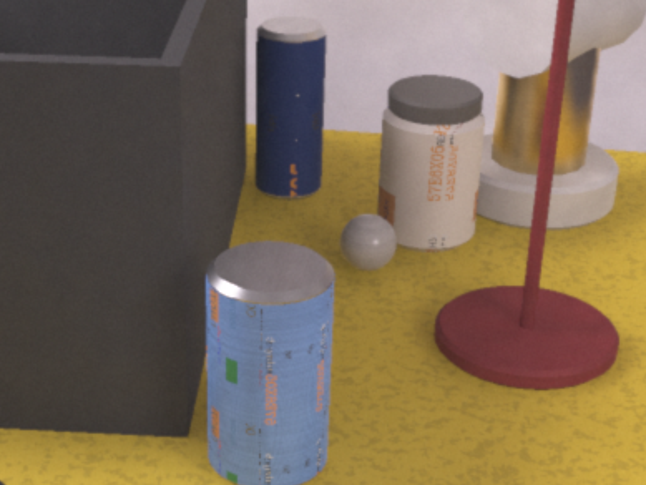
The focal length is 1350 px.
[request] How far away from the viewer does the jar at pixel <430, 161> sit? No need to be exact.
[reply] 952 millimetres
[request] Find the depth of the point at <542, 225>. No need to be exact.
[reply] 830 millimetres
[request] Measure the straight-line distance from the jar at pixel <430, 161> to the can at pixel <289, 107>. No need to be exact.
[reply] 134 millimetres
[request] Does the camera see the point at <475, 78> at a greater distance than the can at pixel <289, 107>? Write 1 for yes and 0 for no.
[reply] 1
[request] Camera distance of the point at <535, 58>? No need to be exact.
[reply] 977 millimetres
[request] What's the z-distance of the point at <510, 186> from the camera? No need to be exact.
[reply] 1018 millimetres
